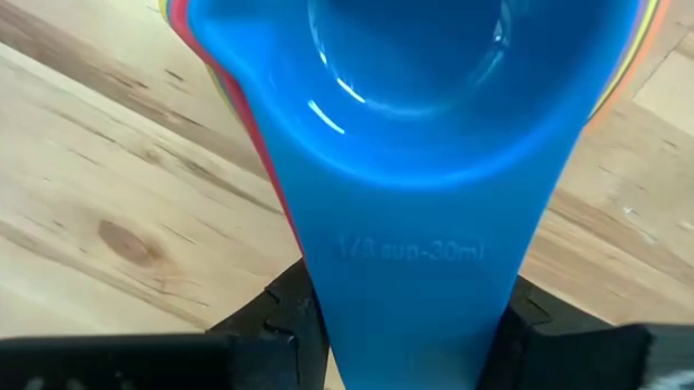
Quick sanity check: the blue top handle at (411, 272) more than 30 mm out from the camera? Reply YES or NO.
YES

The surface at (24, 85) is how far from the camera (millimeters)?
Approximately 151 mm

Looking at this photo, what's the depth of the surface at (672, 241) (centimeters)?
Approximately 13.2 cm

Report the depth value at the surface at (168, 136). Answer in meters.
Approximately 0.150 m

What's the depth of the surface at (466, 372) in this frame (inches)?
Approximately 3.0 in

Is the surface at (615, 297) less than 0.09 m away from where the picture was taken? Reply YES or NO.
NO

